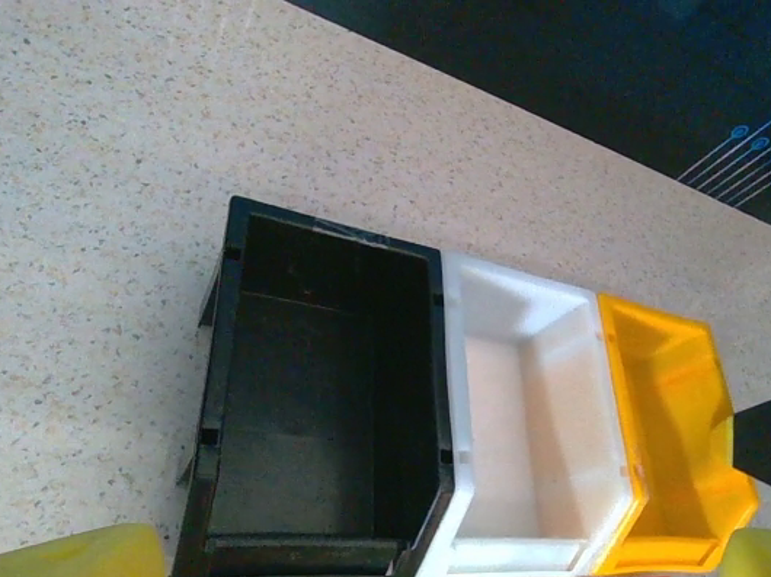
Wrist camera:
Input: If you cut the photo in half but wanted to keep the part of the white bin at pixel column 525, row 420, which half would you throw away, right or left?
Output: left
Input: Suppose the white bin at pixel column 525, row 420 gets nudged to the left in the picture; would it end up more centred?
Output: yes
